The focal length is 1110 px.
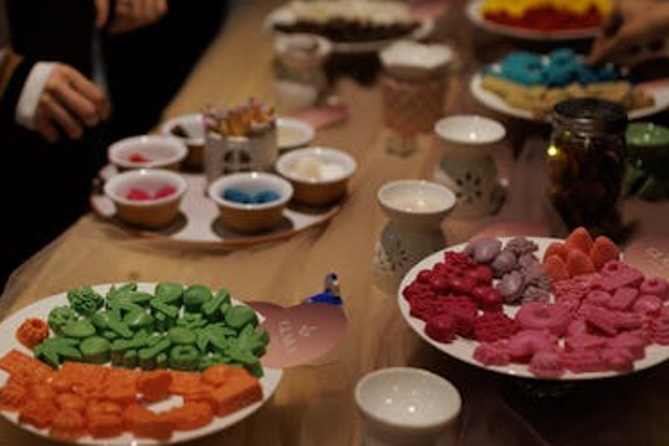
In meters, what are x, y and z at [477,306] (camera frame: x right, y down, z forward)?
(0.15, 0.08, 1.15)

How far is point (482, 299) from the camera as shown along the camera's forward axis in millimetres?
1147

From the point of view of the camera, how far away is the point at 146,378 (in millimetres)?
1018

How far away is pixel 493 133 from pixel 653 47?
0.60 metres

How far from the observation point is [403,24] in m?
2.08

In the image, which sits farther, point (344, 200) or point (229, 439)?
point (344, 200)

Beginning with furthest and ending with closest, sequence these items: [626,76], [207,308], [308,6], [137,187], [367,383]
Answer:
[308,6] → [626,76] → [137,187] → [207,308] → [367,383]

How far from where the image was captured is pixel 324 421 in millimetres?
1066

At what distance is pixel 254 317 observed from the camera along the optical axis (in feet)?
3.70

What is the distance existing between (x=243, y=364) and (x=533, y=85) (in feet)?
2.93

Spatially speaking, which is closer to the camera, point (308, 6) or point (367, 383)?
point (367, 383)

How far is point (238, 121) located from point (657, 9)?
788mm

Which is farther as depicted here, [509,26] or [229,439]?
[509,26]

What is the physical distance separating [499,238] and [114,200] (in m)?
0.49

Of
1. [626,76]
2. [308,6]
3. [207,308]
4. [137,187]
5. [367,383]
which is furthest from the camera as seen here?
[308,6]

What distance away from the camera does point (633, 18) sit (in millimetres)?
1904

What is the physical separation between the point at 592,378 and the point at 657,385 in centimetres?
13

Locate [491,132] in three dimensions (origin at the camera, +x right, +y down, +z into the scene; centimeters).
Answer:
(21, -12, 152)

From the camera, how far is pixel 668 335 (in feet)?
3.56

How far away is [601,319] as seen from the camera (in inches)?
43.3

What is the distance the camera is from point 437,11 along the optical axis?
2.28 metres

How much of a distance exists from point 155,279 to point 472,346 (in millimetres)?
419

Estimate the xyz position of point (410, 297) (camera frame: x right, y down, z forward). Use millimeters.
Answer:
(78, 76, 1151)
